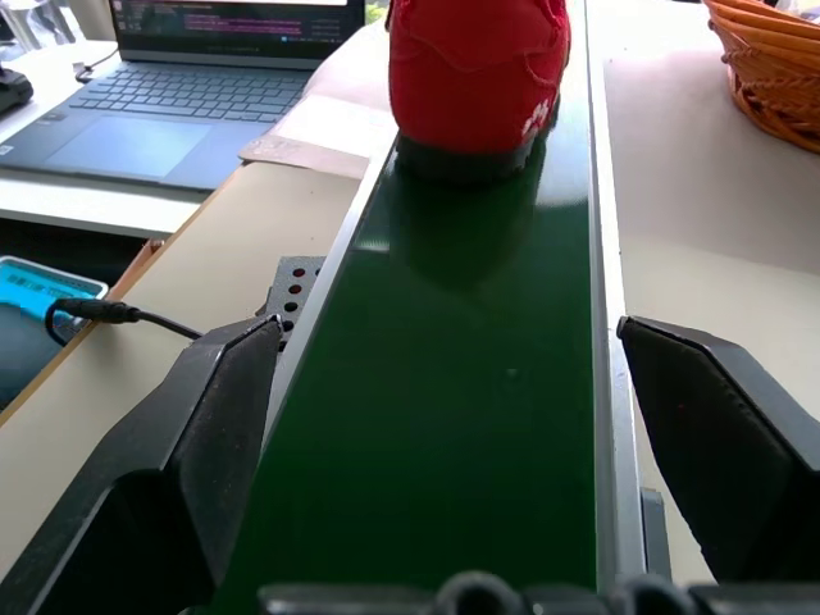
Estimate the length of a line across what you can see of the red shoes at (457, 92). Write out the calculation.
Physical size ≈ 5.8 cm
Edges: (390, 92), (559, 92)
Size in the image = 559 - 390 = 169 px
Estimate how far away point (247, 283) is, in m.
0.253
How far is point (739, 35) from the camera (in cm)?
30.5
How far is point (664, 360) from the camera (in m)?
0.087
